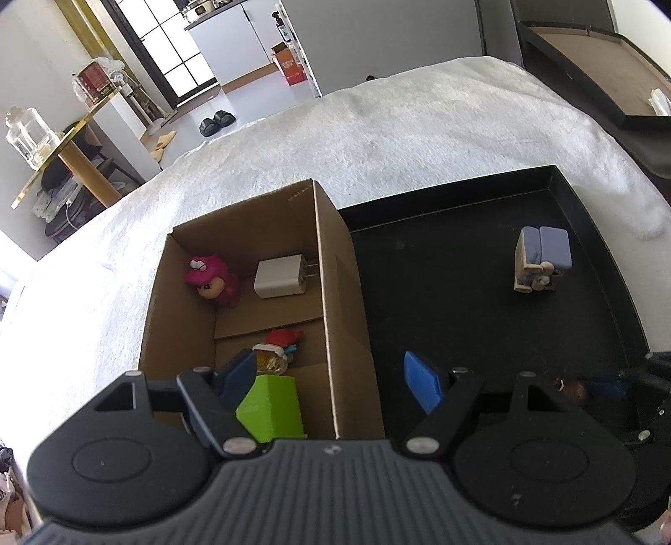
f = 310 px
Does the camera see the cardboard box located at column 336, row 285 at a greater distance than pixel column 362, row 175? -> No.
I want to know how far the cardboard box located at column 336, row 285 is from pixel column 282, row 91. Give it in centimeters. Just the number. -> 209.6
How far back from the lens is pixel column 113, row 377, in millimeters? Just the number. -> 334
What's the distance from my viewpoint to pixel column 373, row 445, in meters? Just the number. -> 0.060
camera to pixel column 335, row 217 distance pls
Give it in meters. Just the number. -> 0.253
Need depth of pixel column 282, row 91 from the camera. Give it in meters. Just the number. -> 1.824
